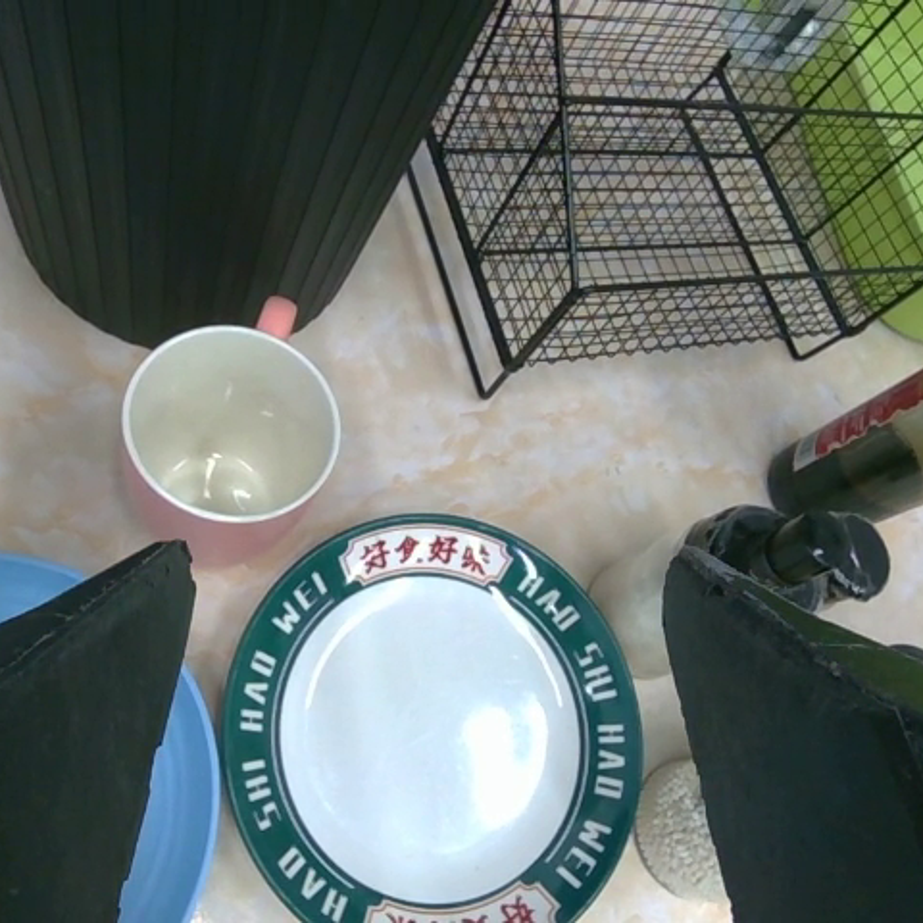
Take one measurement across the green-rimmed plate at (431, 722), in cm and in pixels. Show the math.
True span: about 19.9 cm
Edges: (222, 719), (639, 719)
Span in pixels = 639 - 222 = 417 px
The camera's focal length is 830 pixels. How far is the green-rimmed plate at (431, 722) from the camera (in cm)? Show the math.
Distance = focal length * true span / span in pixels = 830 * 19.9 / 417 = 39.6 cm
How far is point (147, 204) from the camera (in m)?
0.316
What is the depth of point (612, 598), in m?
0.422
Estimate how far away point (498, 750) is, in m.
0.396
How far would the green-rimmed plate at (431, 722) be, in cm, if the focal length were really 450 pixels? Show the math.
Distance = focal length * true span / span in pixels = 450 * 19.9 / 417 = 21.5 cm
